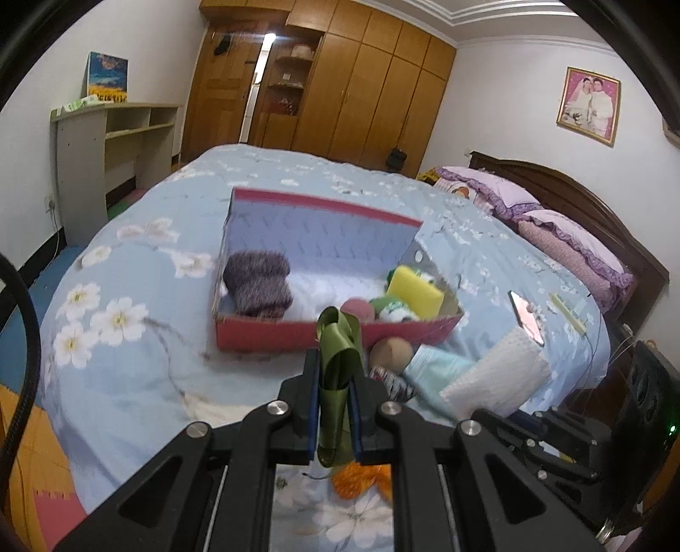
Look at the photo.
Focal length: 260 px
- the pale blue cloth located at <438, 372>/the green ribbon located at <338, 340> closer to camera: green ribbon
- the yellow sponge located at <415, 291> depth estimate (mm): 295
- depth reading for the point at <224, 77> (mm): 2147
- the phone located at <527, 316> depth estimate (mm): 468
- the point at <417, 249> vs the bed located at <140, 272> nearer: bed located at <140, 272>
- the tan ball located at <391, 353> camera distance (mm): 233
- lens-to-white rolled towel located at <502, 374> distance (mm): 140
